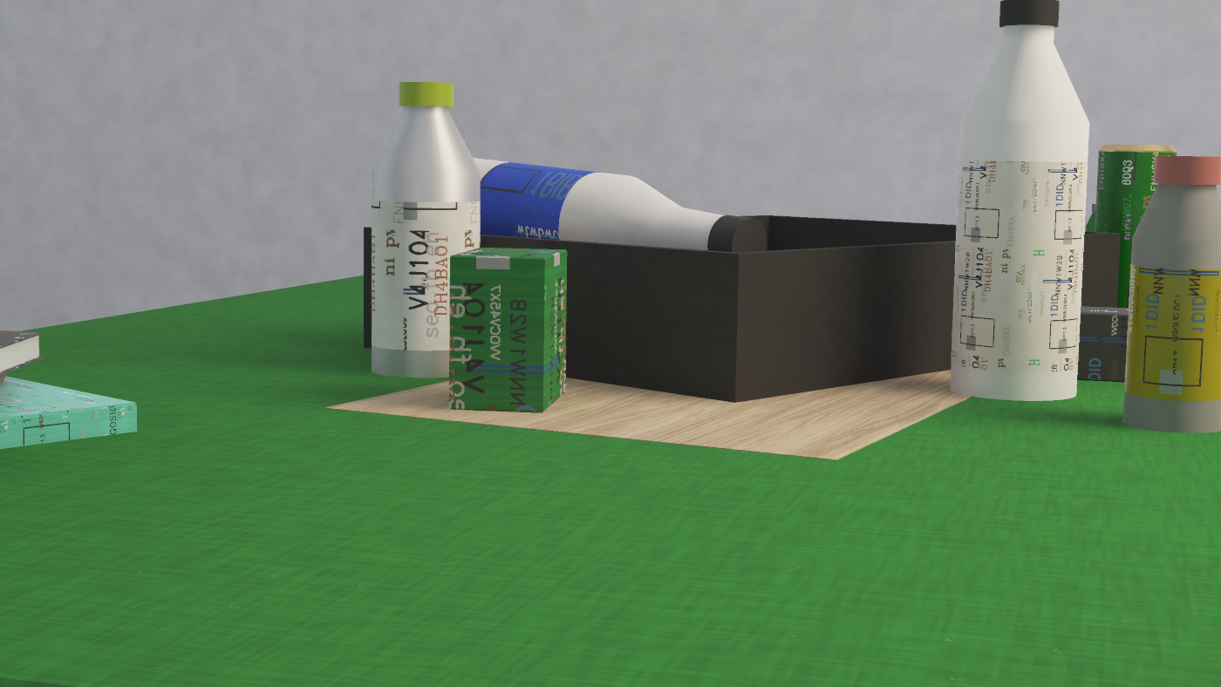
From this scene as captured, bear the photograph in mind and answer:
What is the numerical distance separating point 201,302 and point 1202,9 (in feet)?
7.560

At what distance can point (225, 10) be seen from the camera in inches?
151.48

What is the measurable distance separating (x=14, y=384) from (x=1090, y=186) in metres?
2.684

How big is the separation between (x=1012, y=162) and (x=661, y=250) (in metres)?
0.185

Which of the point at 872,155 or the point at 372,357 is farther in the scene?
the point at 872,155

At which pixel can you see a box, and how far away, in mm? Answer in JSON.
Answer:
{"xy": [508, 329], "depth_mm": 813}

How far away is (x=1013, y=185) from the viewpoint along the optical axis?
871 millimetres

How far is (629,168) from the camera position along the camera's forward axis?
138.81 inches

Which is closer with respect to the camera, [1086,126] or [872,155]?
[1086,126]

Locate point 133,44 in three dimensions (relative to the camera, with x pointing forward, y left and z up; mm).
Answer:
(3948, 1103, 691)

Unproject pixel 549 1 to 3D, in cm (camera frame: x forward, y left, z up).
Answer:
(355.4, 12.8, 71.3)

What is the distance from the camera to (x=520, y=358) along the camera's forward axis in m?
0.814

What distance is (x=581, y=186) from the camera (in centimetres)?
97.6

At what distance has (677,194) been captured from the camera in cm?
349.3

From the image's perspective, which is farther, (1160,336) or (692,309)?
(692,309)

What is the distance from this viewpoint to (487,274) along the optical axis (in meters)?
0.812

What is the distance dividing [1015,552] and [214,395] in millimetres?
453

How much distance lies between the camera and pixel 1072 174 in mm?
875
